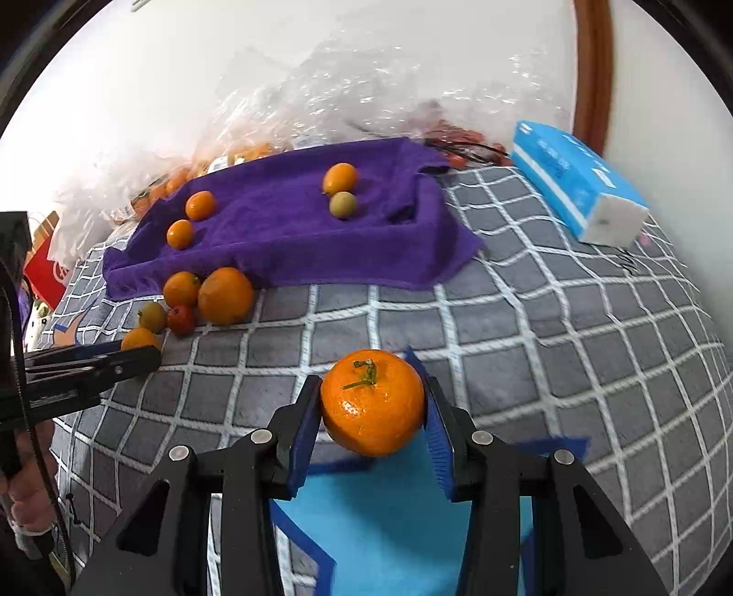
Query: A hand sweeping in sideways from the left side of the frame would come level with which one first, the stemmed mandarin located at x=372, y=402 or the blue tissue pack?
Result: the stemmed mandarin
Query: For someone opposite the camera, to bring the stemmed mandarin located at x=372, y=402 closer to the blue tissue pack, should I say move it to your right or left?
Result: left
